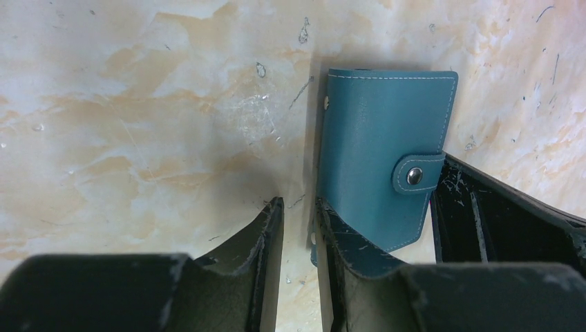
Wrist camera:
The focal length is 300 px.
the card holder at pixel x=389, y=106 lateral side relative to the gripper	Right
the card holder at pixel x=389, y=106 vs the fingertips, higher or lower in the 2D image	Higher
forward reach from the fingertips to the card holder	27 mm
